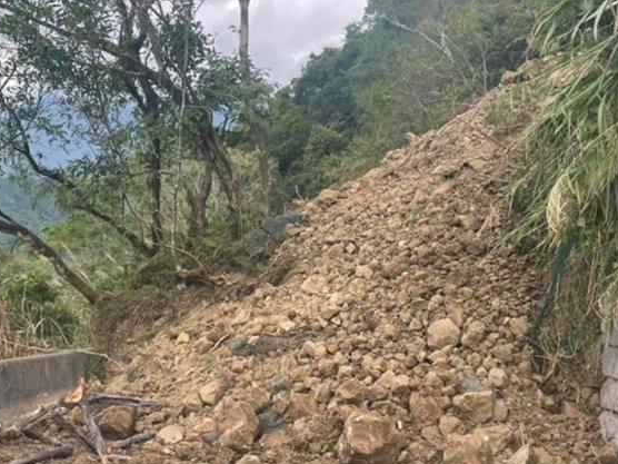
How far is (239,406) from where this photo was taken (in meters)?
4.66

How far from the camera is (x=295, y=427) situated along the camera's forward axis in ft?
14.5

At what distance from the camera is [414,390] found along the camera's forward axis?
4.58m

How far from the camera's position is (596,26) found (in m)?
3.81

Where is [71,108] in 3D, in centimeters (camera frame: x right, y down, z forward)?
(-240, -124, 796)

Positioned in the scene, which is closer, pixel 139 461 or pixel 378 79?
pixel 139 461

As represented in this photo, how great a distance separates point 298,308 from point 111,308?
2580 mm

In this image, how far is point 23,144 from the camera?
305 inches

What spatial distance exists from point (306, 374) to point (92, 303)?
390 cm

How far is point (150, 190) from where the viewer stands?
324 inches

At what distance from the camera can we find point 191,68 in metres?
8.45

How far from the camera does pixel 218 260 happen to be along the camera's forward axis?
296 inches

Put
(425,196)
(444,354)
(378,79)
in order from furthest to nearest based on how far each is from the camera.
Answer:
(378,79) → (425,196) → (444,354)

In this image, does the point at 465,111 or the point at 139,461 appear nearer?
the point at 139,461

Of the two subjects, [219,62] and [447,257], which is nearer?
[447,257]

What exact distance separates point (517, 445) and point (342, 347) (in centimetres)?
135

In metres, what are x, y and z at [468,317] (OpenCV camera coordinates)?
(1.05, 0.56, 5.16)

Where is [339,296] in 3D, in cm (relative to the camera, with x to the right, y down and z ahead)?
(23, 48, 582)

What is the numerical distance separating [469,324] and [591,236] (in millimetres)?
1133

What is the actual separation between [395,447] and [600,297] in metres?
1.39

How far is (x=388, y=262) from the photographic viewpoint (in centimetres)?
597

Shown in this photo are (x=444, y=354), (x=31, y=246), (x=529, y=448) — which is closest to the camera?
(x=529, y=448)

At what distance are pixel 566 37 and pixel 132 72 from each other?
15.8 feet
